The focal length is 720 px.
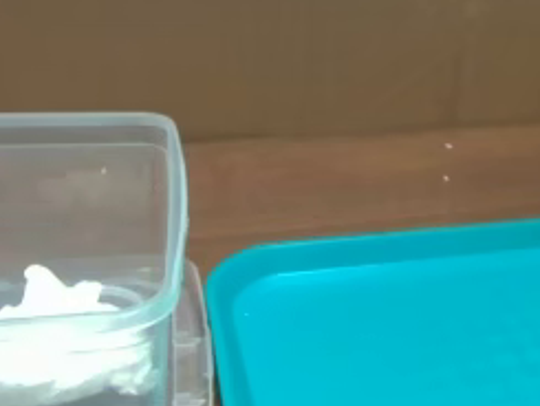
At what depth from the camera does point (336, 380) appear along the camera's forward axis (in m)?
0.359

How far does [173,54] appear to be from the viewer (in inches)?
23.44

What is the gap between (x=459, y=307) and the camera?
16.30 inches

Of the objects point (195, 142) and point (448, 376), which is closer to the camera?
point (448, 376)

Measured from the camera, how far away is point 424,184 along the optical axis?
56.6cm

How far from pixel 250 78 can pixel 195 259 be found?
21.0 centimetres

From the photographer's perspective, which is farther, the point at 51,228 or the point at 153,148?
the point at 51,228

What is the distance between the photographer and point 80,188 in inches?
15.87

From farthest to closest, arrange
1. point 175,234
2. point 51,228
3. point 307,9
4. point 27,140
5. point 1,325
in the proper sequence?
point 307,9, point 51,228, point 27,140, point 175,234, point 1,325

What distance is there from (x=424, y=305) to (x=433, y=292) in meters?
0.017

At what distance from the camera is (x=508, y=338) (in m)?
0.387

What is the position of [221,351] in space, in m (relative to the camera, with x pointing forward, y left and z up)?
(0.365, 0.023, -0.075)

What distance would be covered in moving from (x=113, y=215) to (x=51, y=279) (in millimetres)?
70

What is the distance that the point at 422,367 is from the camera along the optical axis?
0.367m

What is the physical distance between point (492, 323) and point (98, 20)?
376 mm

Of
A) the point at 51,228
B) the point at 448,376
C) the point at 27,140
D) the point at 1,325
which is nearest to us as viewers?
the point at 1,325

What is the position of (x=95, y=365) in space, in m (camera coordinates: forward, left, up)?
(0.247, 0.058, -0.055)

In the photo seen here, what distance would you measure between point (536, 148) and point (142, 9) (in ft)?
1.184

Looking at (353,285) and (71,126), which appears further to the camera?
(353,285)

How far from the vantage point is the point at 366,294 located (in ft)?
1.393

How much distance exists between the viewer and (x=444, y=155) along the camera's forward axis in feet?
2.019

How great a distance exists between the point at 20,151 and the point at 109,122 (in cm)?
4.8

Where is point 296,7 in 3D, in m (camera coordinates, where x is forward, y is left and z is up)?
(0.593, -0.023, 0.159)
